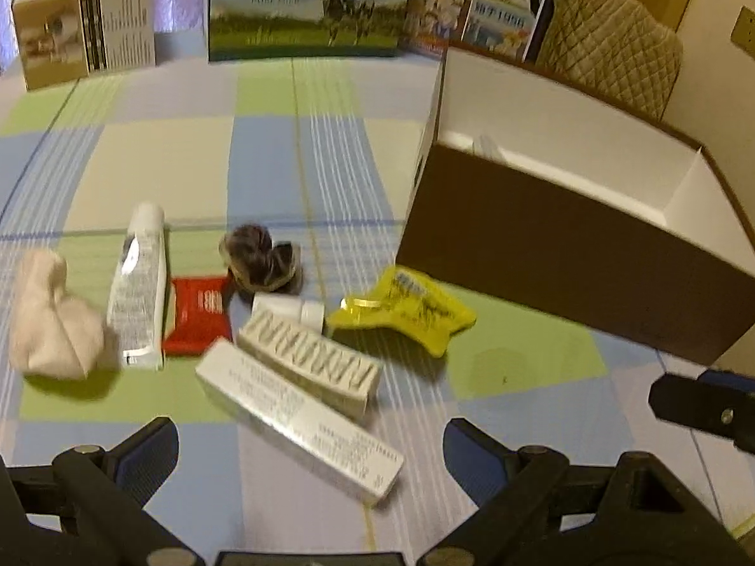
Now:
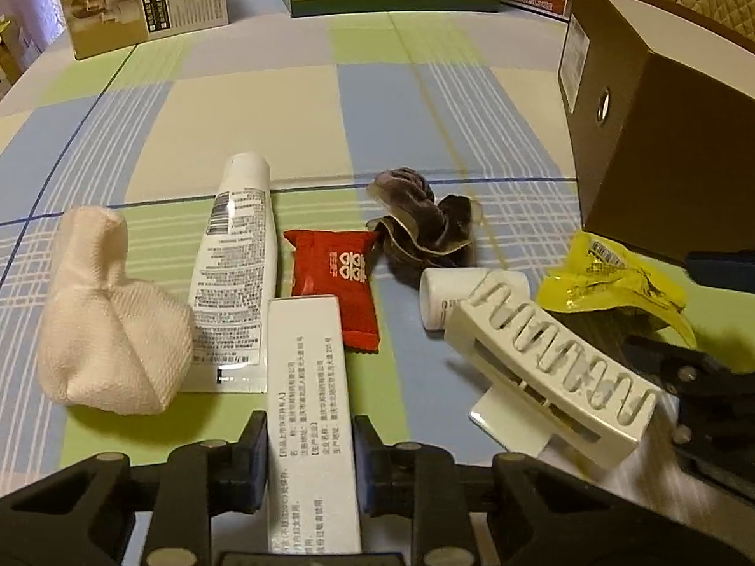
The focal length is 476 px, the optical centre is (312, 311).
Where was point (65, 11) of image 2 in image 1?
[20, 48]
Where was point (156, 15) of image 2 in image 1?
[96, 57]
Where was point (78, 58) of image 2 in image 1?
[29, 89]
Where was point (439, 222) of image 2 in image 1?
[265, 267]
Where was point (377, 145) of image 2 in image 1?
[249, 193]
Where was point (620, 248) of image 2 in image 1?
[424, 278]
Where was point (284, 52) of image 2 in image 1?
[195, 101]
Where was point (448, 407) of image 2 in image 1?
hidden
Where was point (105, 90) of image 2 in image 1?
[51, 127]
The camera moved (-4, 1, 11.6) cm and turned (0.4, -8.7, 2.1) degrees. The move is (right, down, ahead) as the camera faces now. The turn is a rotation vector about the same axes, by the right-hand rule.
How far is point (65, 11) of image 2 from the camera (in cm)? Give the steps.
Match in image 1: (20, 48)
Lens distortion: too large to triangulate
Estimated depth ~ 38.6 cm
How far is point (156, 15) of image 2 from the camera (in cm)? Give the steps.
Match in image 1: (96, 57)
Lens distortion: too large to triangulate
Estimated depth ~ 42.8 cm
